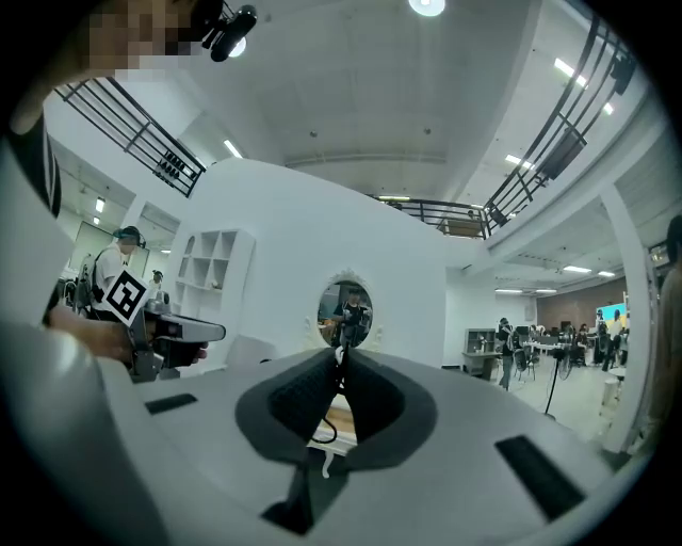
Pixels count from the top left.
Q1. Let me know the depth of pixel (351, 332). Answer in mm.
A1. Approx. 1248 mm.

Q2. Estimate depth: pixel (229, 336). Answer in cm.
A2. Approx. 132.1 cm.

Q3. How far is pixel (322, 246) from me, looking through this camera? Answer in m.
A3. Approx. 1.466 m.

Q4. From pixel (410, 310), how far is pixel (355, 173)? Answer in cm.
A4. Approx. 563.5 cm.

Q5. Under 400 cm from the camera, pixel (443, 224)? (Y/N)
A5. Y.

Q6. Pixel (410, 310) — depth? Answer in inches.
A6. Approx. 46.6 in.

